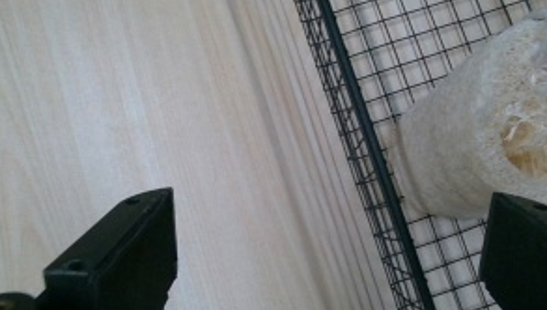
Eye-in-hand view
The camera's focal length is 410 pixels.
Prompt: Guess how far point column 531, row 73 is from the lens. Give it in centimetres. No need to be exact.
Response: 13

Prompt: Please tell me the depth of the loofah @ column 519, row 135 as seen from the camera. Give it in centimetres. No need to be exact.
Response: 13

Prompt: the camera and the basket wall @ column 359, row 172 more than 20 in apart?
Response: No.

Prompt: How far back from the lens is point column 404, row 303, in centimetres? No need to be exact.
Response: 20

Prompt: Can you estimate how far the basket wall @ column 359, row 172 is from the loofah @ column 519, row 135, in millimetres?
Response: 89

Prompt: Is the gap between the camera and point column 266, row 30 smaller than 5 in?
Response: No.

